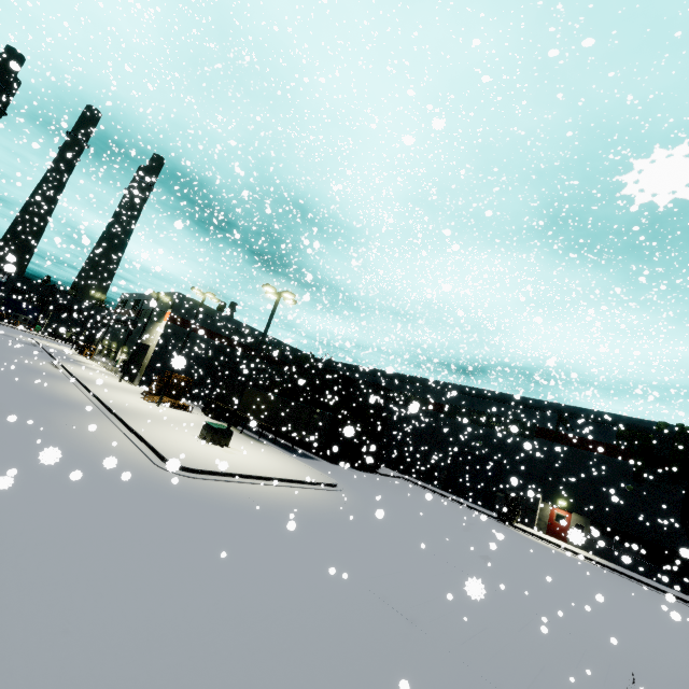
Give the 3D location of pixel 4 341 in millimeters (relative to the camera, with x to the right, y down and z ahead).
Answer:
(-38236, -303, 38781)

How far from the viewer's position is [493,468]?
3259cm

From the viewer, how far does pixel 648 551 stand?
2431 cm

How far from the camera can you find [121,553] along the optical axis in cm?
728

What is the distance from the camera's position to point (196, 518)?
10.2 metres

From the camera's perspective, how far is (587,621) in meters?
12.5

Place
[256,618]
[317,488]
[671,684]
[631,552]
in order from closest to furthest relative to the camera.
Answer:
[256,618] → [671,684] → [317,488] → [631,552]

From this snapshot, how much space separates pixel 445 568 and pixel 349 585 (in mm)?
5609

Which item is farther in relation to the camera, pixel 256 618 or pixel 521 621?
pixel 521 621

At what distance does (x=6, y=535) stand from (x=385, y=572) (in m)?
9.56

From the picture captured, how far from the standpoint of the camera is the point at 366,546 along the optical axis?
12.6 meters

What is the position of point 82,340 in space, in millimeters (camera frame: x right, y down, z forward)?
(-53218, -765, 69938)

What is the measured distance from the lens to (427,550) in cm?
1451

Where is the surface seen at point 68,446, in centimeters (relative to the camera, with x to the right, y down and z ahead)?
(-1011, 372, 1261)

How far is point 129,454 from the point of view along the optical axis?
550 inches

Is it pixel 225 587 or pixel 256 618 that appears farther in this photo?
pixel 225 587

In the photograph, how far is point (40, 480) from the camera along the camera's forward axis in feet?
30.5

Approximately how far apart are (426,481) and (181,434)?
2570 cm

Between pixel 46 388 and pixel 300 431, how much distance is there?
55.8 feet

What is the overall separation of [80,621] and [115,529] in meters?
3.20

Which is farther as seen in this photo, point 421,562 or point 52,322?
point 52,322

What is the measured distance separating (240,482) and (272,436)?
19.9 meters

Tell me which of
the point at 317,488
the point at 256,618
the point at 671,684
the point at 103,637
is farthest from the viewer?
the point at 317,488
